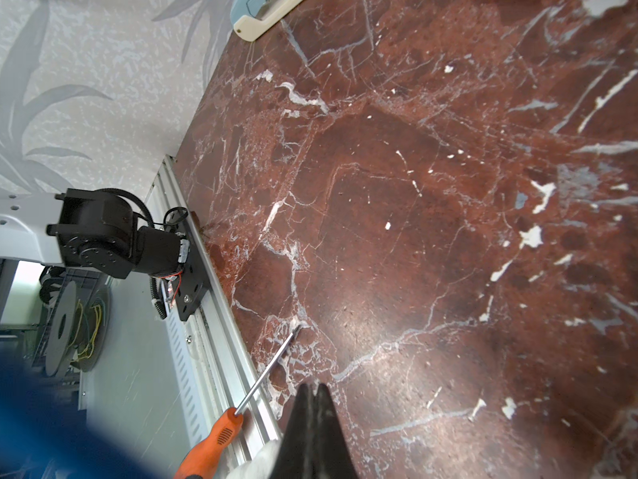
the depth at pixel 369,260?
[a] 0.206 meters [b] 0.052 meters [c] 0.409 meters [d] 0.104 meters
a

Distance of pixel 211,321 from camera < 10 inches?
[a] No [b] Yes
a

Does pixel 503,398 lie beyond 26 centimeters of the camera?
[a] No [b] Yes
a

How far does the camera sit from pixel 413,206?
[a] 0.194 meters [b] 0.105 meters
a

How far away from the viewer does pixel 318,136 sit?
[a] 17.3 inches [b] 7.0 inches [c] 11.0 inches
c

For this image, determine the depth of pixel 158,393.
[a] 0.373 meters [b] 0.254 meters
a

